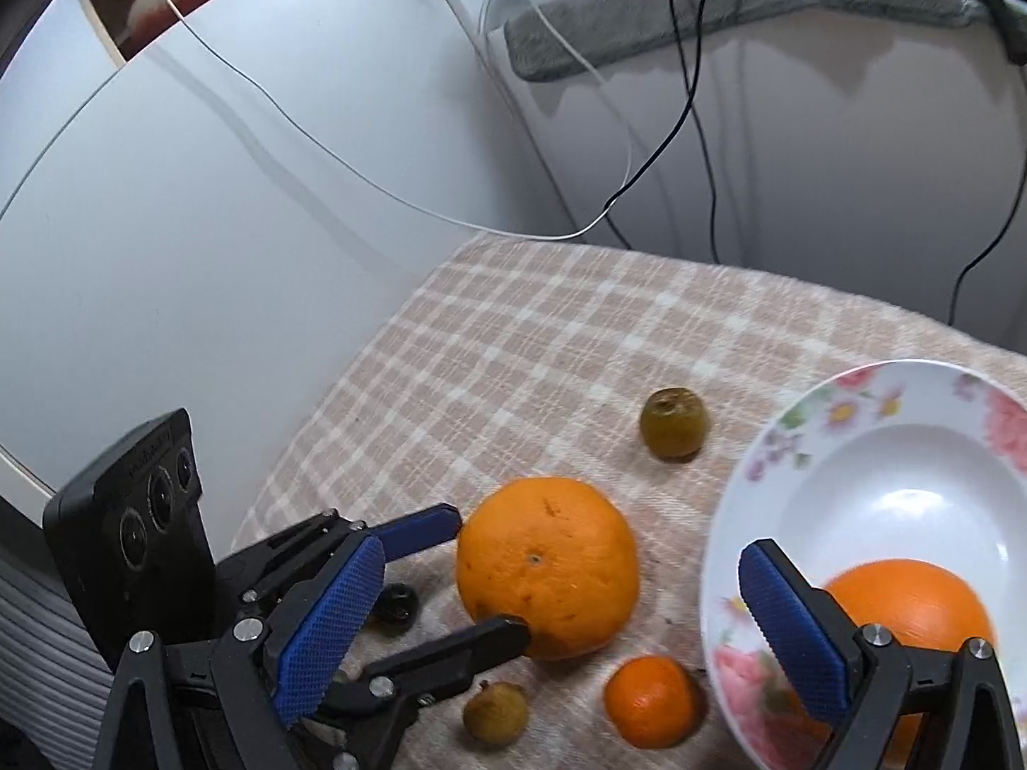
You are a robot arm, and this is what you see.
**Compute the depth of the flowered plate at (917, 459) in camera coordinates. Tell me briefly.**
From the viewpoint of this photo, the flowered plate at (917, 459) is 138 mm away.

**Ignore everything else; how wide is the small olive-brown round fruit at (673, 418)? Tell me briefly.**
The real-world width of the small olive-brown round fruit at (673, 418) is close to 32 mm.

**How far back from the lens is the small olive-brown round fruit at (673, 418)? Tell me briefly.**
The small olive-brown round fruit at (673, 418) has a depth from the camera of 187 mm.

